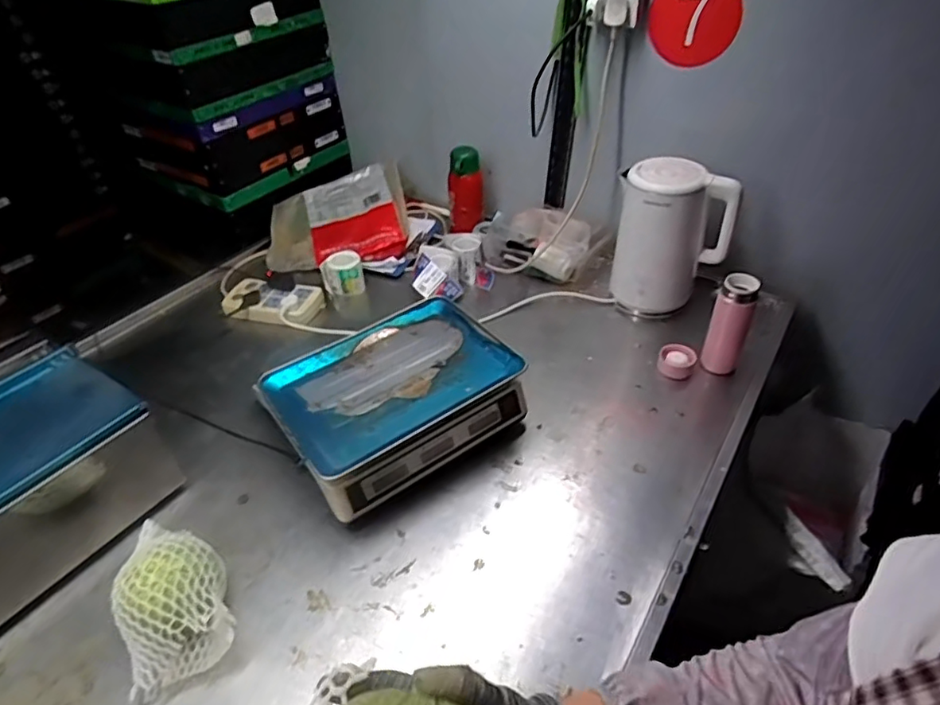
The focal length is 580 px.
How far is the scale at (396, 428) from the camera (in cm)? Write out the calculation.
Endpoints: (302, 462), (503, 342)
True size ≈ 34.8 cm
Size in pixels = √((503 − 302)² + (462 − 342)²) = 234 px
Distance from the camera = focal length × true size ÷ size in pixels = 580 × 34.8 ÷ 234 = 86.3 cm
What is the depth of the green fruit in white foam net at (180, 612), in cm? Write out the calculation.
Endpoints: (151, 519), (183, 680)
True size ≈ 18.6 cm
Size in pixels = √((183 − 151)² + (680 − 519)²) = 164 px
Distance from the camera = focal length × true size ÷ size in pixels = 580 × 18.6 ÷ 164 = 65.8 cm
